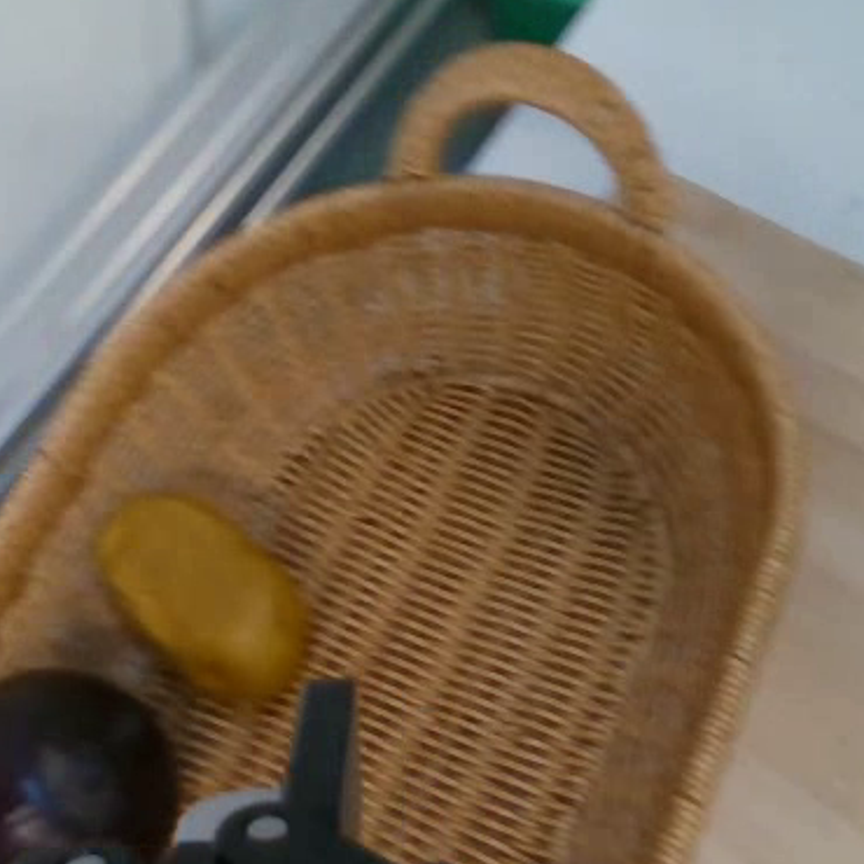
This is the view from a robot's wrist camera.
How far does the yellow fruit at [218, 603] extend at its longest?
That's around 3.5 in.
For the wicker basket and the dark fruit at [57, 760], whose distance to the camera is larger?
the wicker basket
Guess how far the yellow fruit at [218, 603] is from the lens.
18.8 in from the camera.
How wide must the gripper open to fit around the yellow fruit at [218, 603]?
1.9 in wide.
